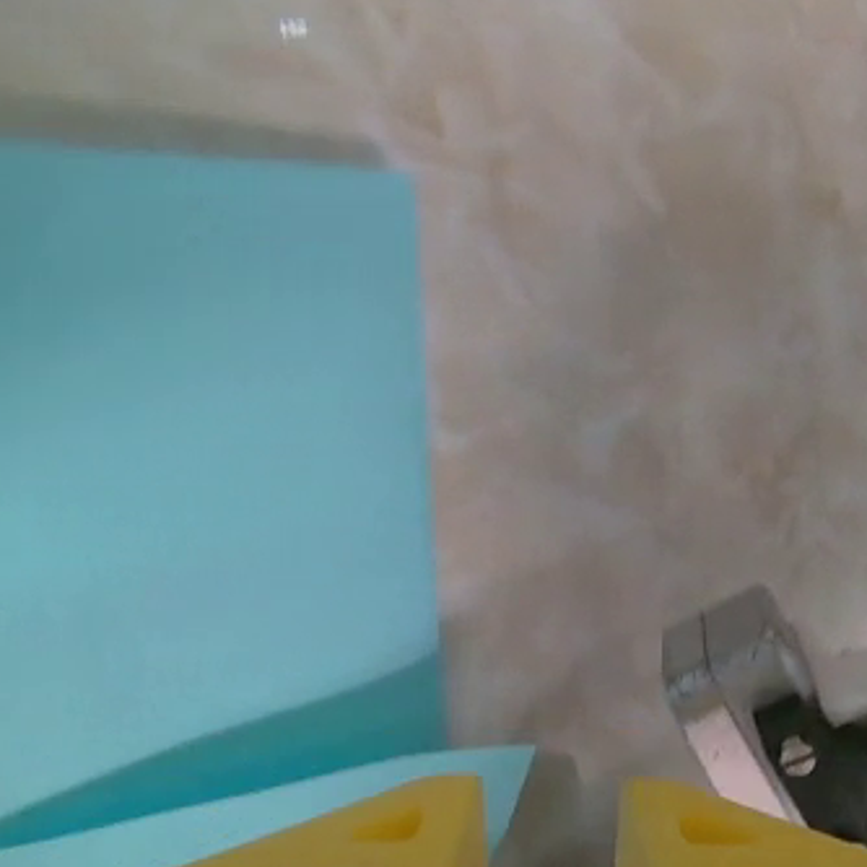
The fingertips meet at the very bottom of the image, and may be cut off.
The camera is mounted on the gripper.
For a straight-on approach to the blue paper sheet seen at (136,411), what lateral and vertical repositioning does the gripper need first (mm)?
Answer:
67 mm to the left, then 6 mm up.
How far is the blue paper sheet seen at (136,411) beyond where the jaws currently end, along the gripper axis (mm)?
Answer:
80 mm.
